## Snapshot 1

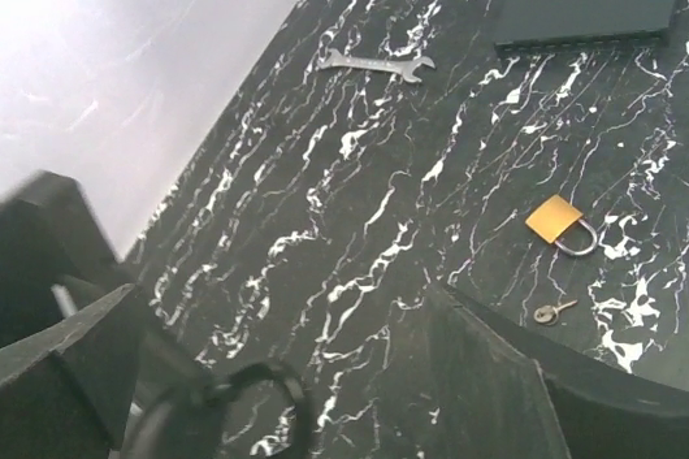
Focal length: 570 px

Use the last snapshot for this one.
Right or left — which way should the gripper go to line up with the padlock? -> Right.
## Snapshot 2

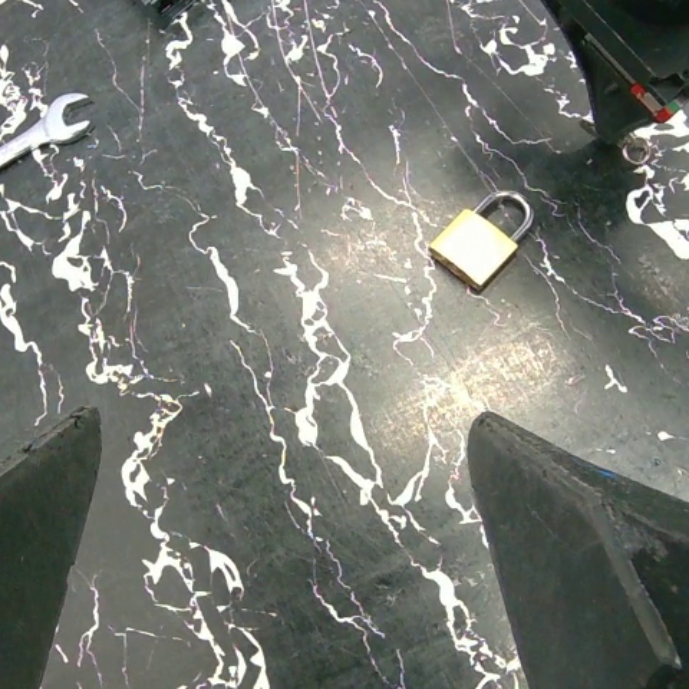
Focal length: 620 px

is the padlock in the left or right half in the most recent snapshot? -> Right.
